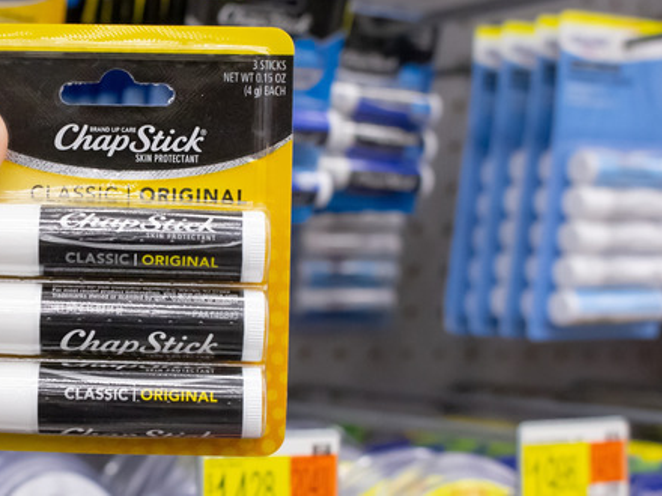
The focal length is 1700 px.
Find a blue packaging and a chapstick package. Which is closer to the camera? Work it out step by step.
Blue packaging: at (608, 124), depth ≈ 61.1 cm
Chapstick package: at (125, 241), depth ≈ 38.0 cm
Depths: 38.0 < 61.1
Answer: chapstick package
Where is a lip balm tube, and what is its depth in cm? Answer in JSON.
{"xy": [109, 399], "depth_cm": 37.8}
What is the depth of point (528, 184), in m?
0.610
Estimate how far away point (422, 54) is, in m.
0.598
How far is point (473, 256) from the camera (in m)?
0.632
